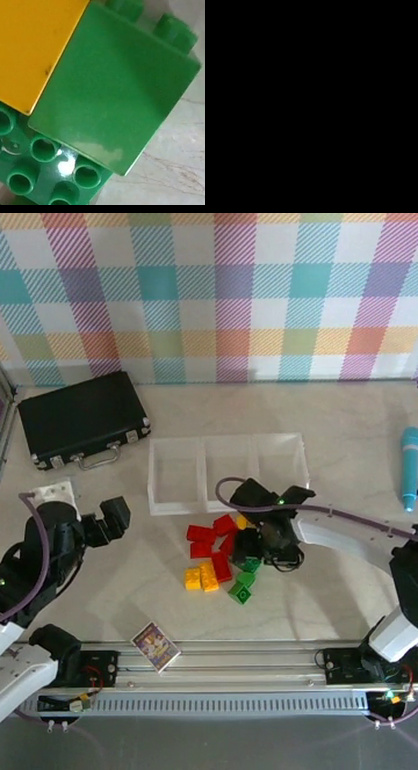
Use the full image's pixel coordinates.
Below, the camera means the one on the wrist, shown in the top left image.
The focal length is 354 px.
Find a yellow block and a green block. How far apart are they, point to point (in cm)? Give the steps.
Yellow block: pixel (12, 11), depth: about 8.6 cm
Green block: pixel (115, 84), depth: about 9.0 cm
Difference across the image: about 3.1 cm
Depth difference = 9.0 - 8.6 = 0.4 cm
Total distance = sqrt(difference across the image^2 + depth difference^2) = sqrt(3.1^2 + 0.4^2) = 3.1 cm
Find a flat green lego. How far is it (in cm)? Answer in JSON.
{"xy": [12, 147], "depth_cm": 11.6}
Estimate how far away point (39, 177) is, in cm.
11.9
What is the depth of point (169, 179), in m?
0.135
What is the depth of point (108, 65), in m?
0.089
